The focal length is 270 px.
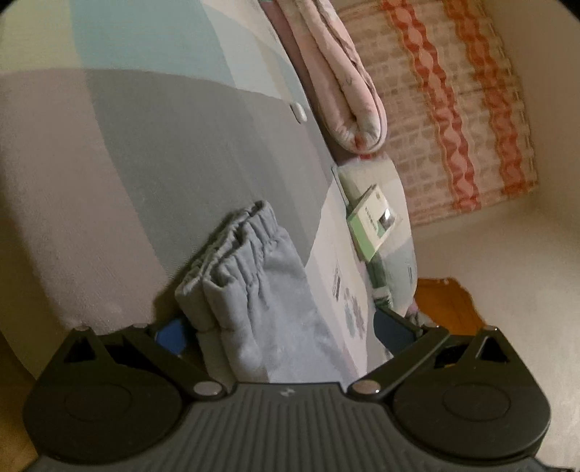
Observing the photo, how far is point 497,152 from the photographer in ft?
6.51

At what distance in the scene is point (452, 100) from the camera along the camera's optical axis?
6.213 feet

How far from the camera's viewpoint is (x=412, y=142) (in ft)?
7.21

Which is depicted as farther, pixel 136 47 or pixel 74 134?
pixel 136 47

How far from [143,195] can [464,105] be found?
2806mm

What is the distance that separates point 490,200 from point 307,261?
2.87 m

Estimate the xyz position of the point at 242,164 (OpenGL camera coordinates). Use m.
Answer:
(-0.041, 0.075, -0.243)

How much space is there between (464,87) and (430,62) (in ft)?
1.33

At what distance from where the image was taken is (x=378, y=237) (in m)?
0.88

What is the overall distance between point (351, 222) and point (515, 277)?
6.586 ft

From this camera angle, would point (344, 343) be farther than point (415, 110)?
No

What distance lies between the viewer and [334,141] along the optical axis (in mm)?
964

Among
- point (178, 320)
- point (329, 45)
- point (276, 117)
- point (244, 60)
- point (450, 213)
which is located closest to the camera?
point (178, 320)

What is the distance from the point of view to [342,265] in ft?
1.86

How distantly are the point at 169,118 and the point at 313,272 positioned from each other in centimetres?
25.1

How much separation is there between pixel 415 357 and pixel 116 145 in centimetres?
15.7

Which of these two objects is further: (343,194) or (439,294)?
(439,294)

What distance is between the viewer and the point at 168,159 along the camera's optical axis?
0.487 ft

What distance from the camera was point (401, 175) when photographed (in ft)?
7.77

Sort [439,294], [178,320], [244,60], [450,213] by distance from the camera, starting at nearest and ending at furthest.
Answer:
[178,320], [244,60], [439,294], [450,213]

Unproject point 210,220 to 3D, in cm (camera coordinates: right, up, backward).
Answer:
(-5.0, 1.6, -17.2)

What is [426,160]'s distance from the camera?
2242 millimetres

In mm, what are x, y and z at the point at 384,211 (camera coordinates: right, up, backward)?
(346, 121, -905)
